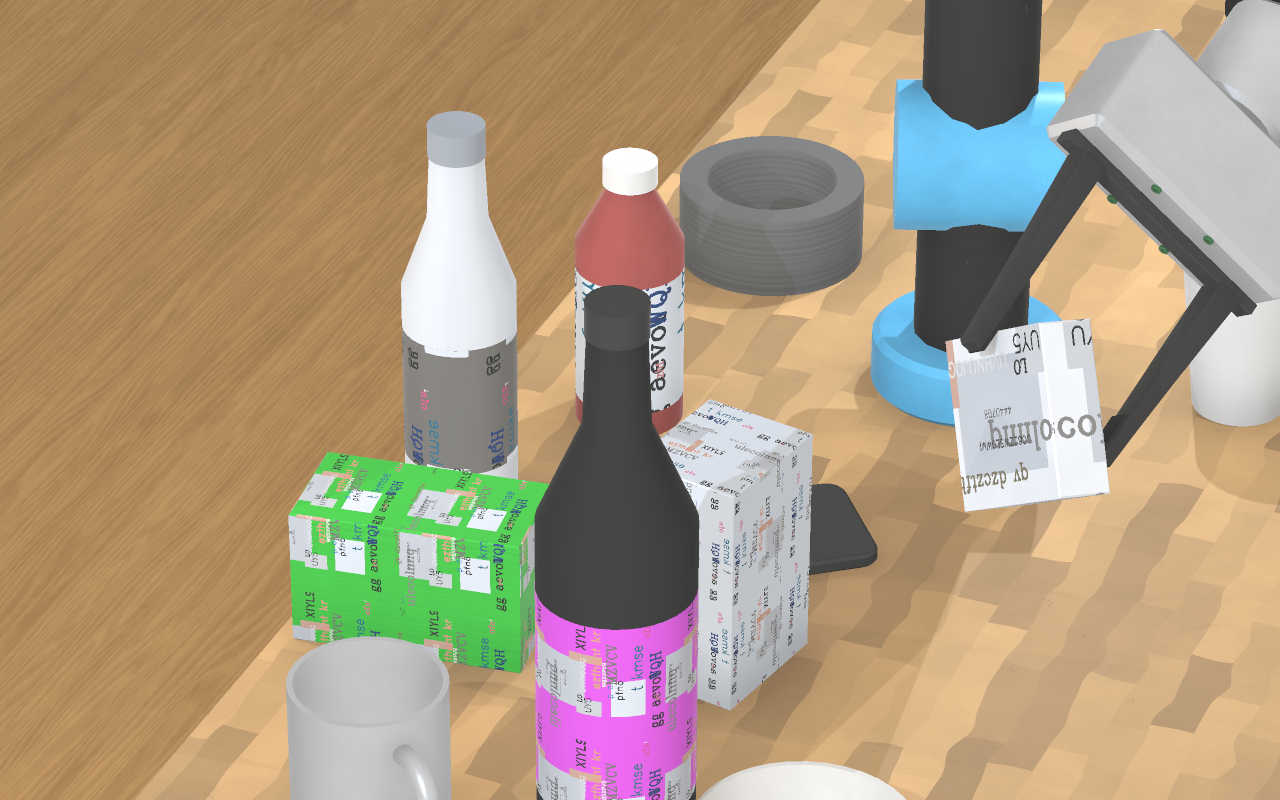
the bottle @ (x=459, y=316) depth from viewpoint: 2.50 m
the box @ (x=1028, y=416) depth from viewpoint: 2.08 m
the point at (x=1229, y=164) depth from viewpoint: 2.14 m
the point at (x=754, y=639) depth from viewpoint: 2.43 m
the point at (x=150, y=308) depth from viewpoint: 4.35 m
